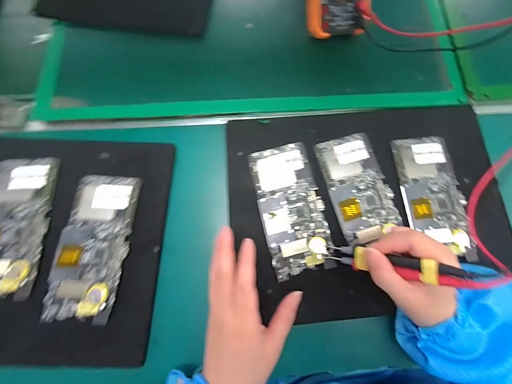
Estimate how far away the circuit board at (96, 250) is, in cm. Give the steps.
Edges: (112, 176), (73, 318)
Real size ~ 16.9 cm
Apparent size = sqrt((112 - 73)**2 + (318 - 176)**2) = 147 px
Focal length ~ 280 px
Depth = focal length * real size / apparent size = 280 * 16.9 / 147 = 32.2 cm
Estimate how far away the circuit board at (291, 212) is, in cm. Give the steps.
Edges: (276, 147), (306, 269)
Real size ~ 15.4 cm
Apparent size = sqrt((306 - 276)**2 + (269 - 147)**2) = 126 px
Depth = focal length * real size / apparent size = 280 * 15.4 / 126 = 34.2 cm
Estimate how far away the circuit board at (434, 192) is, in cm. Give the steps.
Edges: (430, 136), (459, 257)
Real size ~ 15.5 cm
Apparent size = sqrt((459 - 430)**2 + (257 - 136)**2) = 124 px
Depth = focal length * real size / apparent size = 280 * 15.5 / 124 = 35.0 cm
